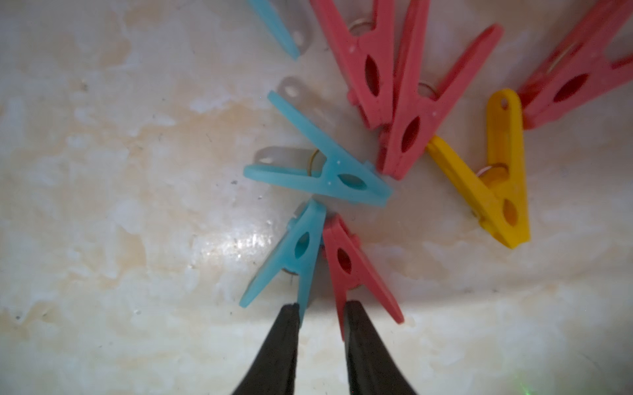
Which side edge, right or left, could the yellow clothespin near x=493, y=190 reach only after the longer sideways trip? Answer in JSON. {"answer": "left"}
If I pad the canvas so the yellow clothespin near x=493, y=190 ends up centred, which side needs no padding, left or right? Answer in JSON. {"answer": "left"}
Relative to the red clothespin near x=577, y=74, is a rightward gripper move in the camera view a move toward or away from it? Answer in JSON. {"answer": "toward"}
